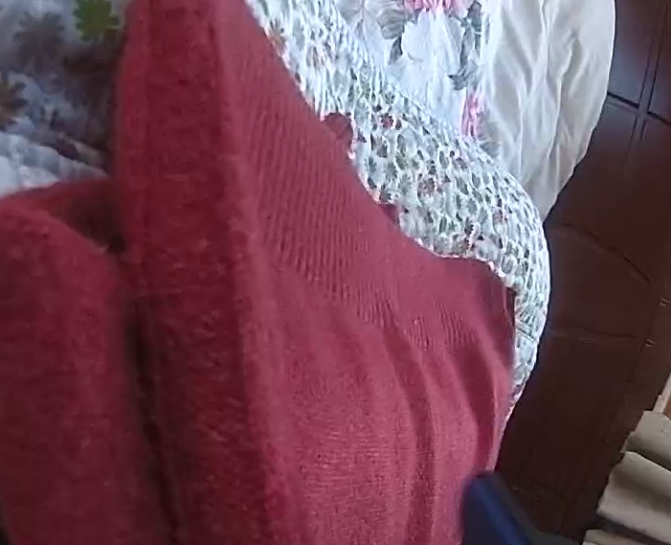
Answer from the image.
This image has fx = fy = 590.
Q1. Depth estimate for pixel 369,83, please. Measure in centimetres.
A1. 36.3

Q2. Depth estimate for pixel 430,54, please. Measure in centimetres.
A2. 58.1

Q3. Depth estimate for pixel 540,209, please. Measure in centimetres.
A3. 105.7

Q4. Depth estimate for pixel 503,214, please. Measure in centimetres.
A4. 49.1

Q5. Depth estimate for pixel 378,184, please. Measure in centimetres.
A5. 37.7

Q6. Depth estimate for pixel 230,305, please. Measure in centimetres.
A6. 7.6

